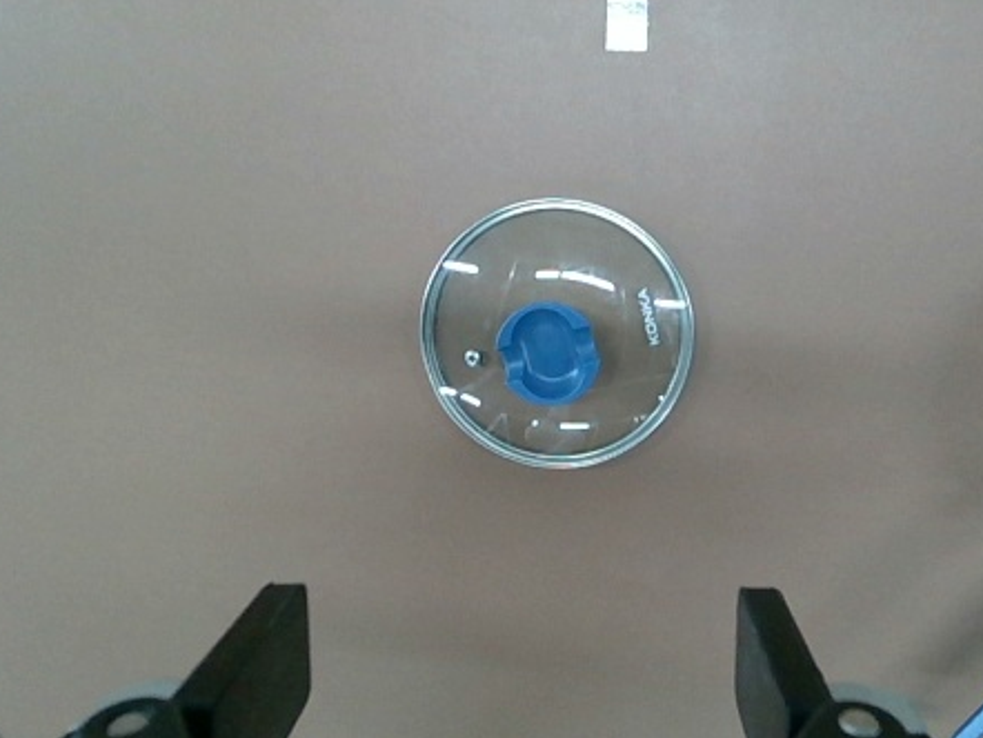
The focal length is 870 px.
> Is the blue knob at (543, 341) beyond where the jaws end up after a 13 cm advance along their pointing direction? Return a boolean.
True
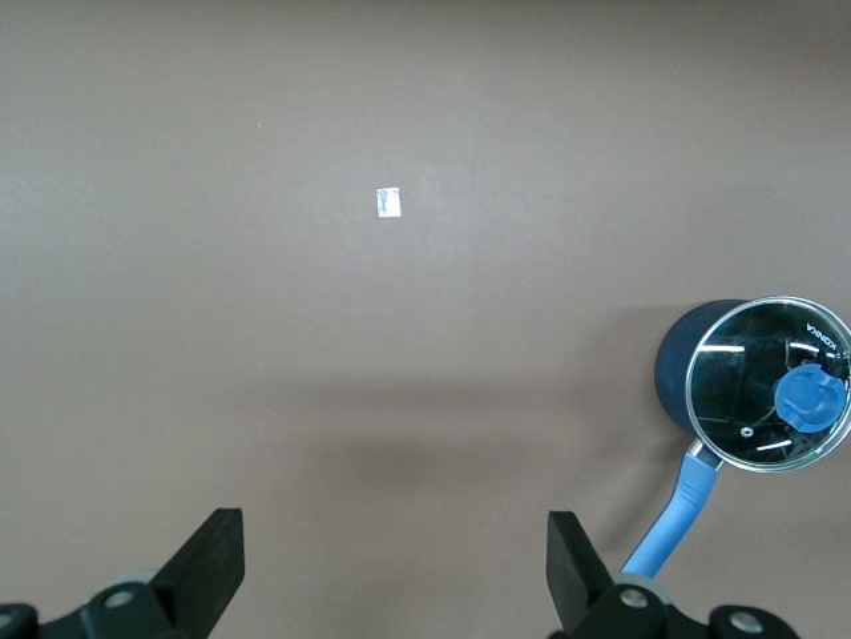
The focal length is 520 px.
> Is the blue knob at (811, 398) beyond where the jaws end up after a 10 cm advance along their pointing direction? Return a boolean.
True
